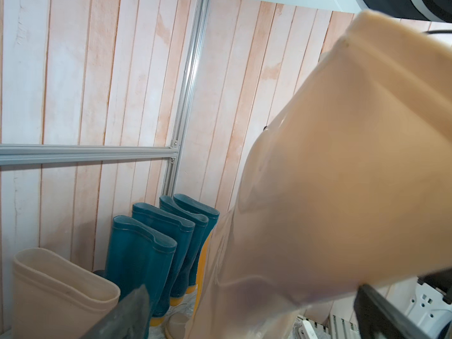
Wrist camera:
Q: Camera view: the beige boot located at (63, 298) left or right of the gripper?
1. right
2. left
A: 2.
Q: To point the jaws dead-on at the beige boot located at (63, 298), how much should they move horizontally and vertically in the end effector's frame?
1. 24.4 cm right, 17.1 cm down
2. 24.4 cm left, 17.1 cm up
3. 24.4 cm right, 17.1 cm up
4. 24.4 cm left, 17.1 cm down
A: 4.
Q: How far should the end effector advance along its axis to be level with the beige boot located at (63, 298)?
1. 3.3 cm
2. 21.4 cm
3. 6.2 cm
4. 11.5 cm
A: 4.
